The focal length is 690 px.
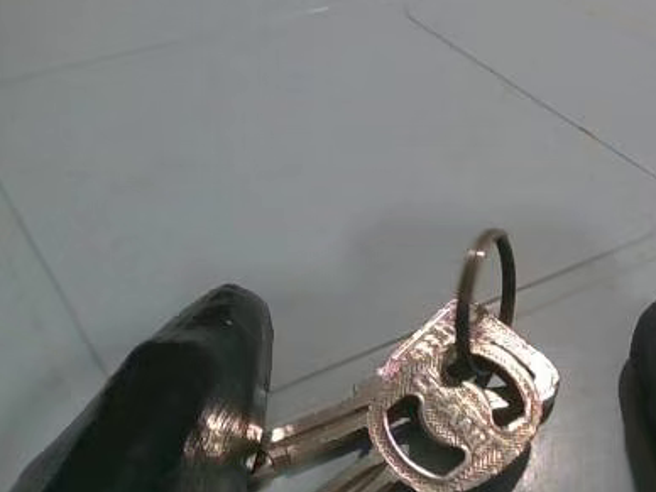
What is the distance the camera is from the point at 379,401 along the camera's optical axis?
0.09m

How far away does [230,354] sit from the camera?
88 mm

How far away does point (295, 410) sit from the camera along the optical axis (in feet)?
0.33

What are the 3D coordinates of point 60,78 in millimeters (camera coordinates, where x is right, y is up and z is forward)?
(-62, 39, 170)

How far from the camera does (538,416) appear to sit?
0.295 ft

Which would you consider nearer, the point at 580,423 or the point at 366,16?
the point at 580,423

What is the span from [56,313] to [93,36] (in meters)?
0.10

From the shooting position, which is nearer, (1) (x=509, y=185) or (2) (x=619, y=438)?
(2) (x=619, y=438)

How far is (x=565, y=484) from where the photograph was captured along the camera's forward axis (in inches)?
3.47

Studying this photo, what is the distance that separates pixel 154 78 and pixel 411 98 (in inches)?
2.38

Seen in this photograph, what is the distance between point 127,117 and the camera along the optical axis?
0.16 meters

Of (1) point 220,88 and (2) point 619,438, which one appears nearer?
(2) point 619,438

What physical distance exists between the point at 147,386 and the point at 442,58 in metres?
0.12

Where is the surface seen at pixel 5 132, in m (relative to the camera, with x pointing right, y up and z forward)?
(-0.068, 0.024, 0.155)

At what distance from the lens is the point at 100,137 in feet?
0.50

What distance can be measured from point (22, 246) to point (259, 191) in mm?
43

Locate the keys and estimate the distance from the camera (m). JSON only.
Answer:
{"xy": [423, 423], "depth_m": 0.092}

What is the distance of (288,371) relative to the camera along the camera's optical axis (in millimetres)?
104
